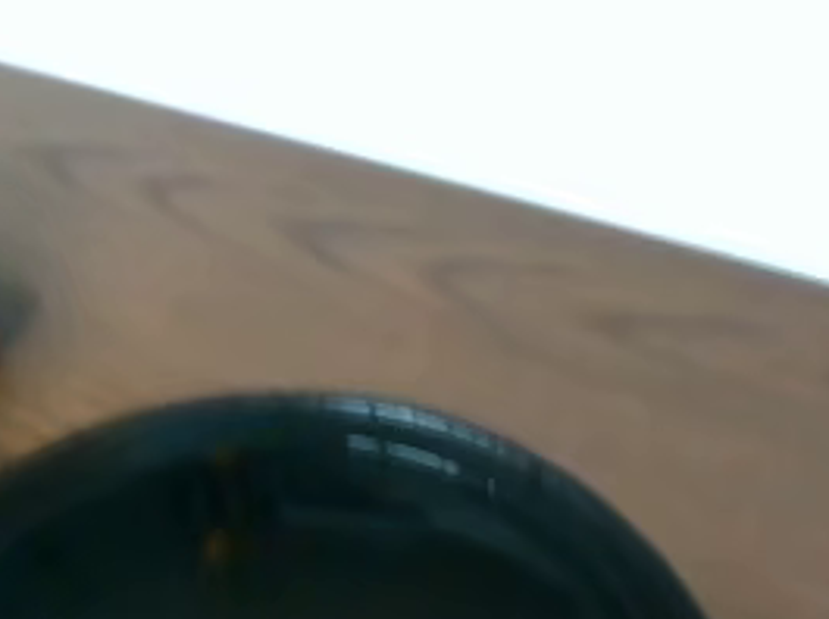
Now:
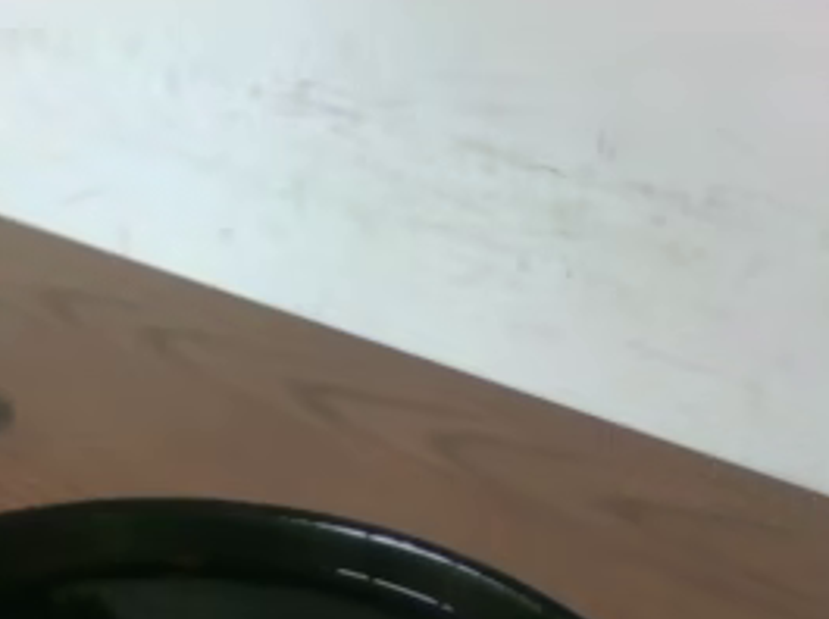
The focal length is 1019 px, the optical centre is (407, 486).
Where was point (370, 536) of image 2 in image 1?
[373, 409]
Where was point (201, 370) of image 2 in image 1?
[200, 225]
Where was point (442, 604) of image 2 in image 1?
[446, 465]
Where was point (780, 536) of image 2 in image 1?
[753, 332]
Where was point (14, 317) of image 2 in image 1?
[14, 190]
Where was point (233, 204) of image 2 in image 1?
[201, 28]
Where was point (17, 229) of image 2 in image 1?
out of view
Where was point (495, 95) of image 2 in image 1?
out of view
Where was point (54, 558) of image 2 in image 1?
[107, 471]
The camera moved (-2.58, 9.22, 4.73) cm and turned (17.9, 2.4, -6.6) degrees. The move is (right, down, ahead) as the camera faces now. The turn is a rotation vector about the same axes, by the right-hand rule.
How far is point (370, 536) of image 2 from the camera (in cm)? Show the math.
In image 1: (373, 409)
Lens distortion: small
With the camera's turn undone = (373, 409) rotated by (-17.9, -2.4, 6.6) degrees = (319, 726)
Parallax in y = 726 - 536 = 190 px
Pixels from centre = 726 - 486 = 240 px
Depth = (focal length · move down - pixels from centre · move ahead) / parallax = (1019 · 9.22 - 240 · 4.73) / 190 = (9395.18 - 1135.2) / 190 = 8259.98 / 190 = 43.5 cm
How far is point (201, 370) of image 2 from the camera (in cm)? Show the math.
In image 1: (200, 225)
Lens distortion: small
With the camera's turn undone = (200, 225) rotated by (-17.9, -2.4, 6.6) degrees = (175, 524)
Parallax in y = 524 - 370 = 154 px
Pixels from centre = 524 - 486 = 38 px
Depth = (focal length · move down - pixels from centre · move ahead) / parallax = (1019 · 9.22 - 38 · 4.73) / 154 = (9395.18 - 179.74) / 154 = 9215.44 / 154 = 59.8 cm
